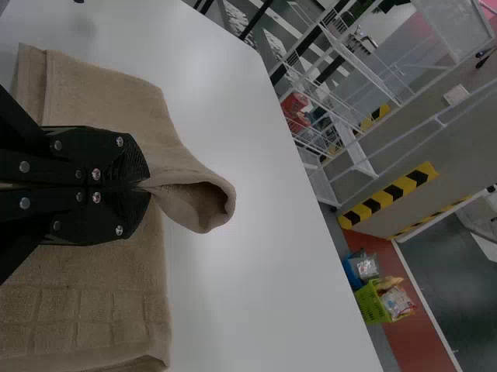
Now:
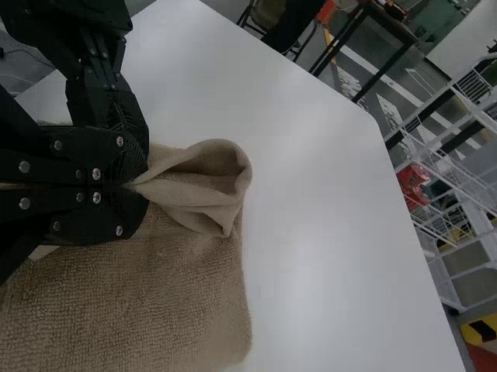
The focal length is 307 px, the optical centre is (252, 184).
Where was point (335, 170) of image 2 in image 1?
[233, 96]
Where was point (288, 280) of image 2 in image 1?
[212, 166]
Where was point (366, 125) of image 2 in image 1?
[252, 60]
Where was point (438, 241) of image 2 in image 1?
[321, 157]
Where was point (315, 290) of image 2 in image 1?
[229, 171]
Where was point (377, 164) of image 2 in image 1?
[262, 91]
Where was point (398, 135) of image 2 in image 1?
[282, 68]
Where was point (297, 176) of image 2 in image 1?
[206, 101]
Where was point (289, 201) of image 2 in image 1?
[203, 118]
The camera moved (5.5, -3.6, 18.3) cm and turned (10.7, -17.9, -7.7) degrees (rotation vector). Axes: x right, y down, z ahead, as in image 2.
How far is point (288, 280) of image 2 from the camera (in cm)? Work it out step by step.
Same point in image 1: (212, 166)
Lens distortion: small
Corrected for the turn = (212, 166) rotated by (-10.7, 17.9, 7.7) degrees = (308, 225)
Disparity in y = 225 - 280 = -55 px
Pixels from centre = 225 - 184 = 41 px
Depth = (focal length * move down - pixels from centre * move ahead) / disparity = (307 * (-3.6) - 41 * 18.3) / (-55) = (-1105.2 - 750.3) / (-55) = -1855.5 / (-55) = 33.7 cm
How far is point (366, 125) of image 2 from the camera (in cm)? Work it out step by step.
Same point in image 1: (252, 60)
Lens distortion: small
Corrected for the turn = (252, 60) rotated by (-10.7, 17.9, 7.7) degrees = (362, 125)
Disparity in x = 362 - 366 = -4 px, too small to triangulate
Depth by eye ~ 76.4 cm
